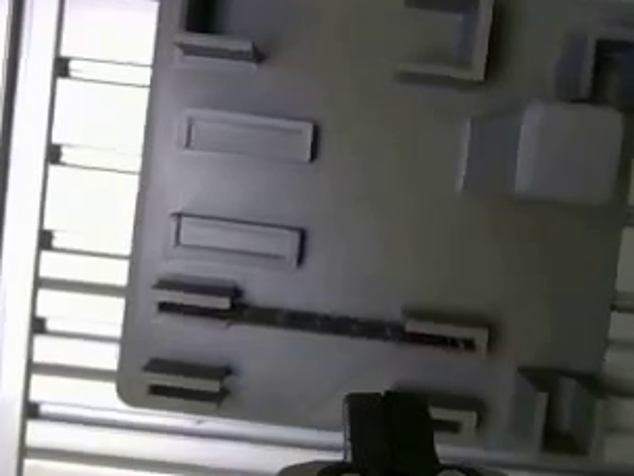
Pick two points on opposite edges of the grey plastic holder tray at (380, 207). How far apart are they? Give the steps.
Actual size ≈ 21.5 cm
Edges: (143, 173), (620, 229)
Apparent size = √((620 − 143)² + (229 − 173)²) = 480 px
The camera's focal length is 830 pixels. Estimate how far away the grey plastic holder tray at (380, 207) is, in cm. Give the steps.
Depth = focal length × actual size ÷ apparent size = 830 × 21.5 ÷ 480 = 37.2 cm
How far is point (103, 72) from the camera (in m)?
0.38
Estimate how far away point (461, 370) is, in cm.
37.0
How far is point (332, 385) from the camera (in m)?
0.37
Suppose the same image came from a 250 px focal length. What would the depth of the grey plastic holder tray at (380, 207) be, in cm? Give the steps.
Depth = focal length × actual size ÷ apparent size = 250 × 21.5 ÷ 480 = 11.2 cm
